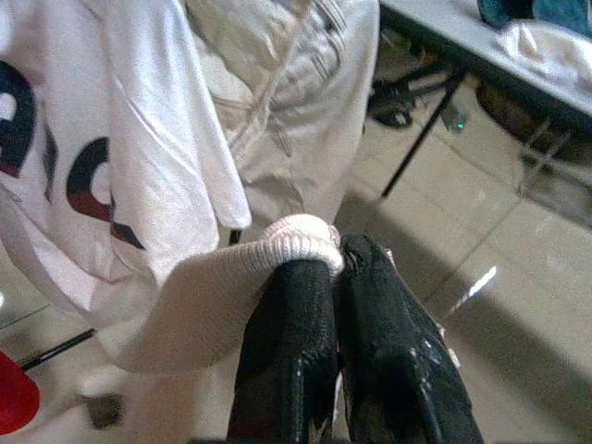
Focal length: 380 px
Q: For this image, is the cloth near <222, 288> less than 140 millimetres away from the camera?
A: Yes
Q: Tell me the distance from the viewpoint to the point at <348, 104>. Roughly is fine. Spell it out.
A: Four hundred fifty-five millimetres
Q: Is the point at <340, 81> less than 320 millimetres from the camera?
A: No
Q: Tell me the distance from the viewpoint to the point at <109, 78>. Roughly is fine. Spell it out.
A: Two hundred ninety-three millimetres
